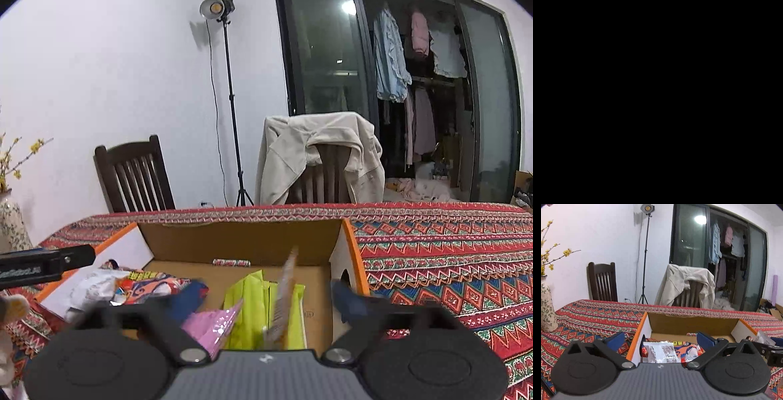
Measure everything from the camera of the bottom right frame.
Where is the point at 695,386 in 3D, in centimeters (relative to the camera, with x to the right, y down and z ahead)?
(1.6, 3.9, 4.1)

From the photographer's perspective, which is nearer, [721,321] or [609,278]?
[721,321]

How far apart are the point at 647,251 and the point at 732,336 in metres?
1.606

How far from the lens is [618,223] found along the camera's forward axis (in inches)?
35.20

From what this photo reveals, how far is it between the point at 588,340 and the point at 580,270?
0.507m

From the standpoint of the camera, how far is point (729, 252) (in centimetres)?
242.8

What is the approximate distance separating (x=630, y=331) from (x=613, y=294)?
30.46 inches

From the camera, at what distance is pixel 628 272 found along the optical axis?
4.477ft

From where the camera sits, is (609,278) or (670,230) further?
(670,230)

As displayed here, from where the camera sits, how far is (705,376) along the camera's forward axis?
0.155ft

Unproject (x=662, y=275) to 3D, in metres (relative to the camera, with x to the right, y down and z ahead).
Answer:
(0.020, -0.469, 1.761)

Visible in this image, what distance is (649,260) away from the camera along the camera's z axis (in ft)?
5.343

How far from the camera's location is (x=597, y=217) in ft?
1.806

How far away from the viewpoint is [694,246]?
1758mm

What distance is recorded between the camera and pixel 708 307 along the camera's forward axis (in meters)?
1.120

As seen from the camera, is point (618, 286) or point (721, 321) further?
point (618, 286)

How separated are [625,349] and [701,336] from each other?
21.0 cm

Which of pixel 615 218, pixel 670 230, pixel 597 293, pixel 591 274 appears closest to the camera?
pixel 591 274

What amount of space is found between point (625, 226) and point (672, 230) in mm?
835

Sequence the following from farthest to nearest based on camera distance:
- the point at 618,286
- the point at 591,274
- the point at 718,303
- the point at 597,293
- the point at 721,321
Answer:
the point at 718,303
the point at 618,286
the point at 597,293
the point at 591,274
the point at 721,321

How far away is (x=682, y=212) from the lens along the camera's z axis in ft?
4.913

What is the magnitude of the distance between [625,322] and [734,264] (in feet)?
13.085

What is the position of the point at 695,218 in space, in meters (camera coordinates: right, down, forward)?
(0.635, -1.573, 1.533)
